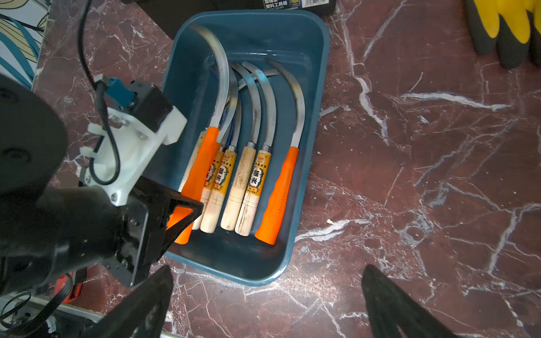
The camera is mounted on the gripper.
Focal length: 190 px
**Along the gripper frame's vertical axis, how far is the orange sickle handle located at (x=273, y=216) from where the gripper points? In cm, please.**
down 10.6 cm

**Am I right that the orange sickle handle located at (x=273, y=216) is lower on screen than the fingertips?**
no

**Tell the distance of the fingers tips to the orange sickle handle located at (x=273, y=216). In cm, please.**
about 19.8 cm

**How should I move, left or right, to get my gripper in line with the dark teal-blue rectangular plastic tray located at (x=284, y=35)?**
right

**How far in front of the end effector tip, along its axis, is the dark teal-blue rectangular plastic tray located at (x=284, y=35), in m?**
about 0.299 m

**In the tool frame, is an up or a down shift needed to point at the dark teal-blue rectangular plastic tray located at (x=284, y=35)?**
up

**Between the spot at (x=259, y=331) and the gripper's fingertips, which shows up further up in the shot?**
the gripper's fingertips

